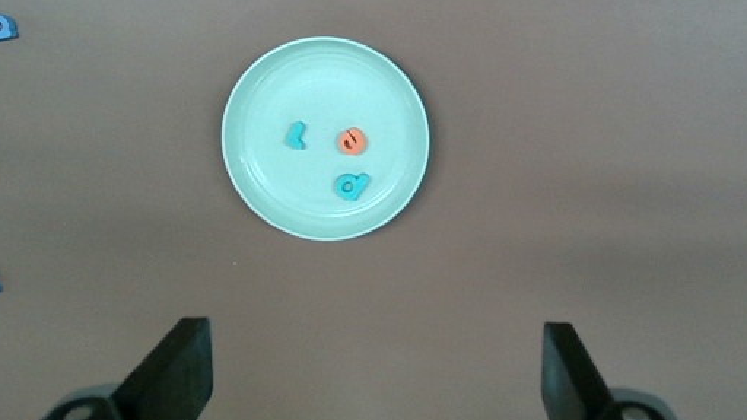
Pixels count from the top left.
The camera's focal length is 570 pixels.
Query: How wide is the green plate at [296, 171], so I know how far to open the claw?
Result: 19.8 centimeters
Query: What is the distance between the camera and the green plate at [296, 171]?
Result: 56.4 centimeters
